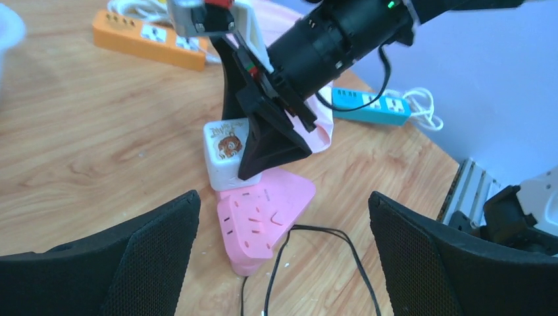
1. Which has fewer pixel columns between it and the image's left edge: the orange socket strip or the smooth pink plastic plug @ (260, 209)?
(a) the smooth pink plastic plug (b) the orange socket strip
b
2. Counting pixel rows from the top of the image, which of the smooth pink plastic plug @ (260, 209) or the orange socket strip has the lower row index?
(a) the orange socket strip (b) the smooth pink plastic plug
a
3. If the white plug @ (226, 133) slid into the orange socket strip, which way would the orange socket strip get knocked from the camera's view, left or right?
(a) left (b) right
a
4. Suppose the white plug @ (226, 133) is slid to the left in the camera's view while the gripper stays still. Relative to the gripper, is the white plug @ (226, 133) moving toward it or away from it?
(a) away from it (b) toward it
a
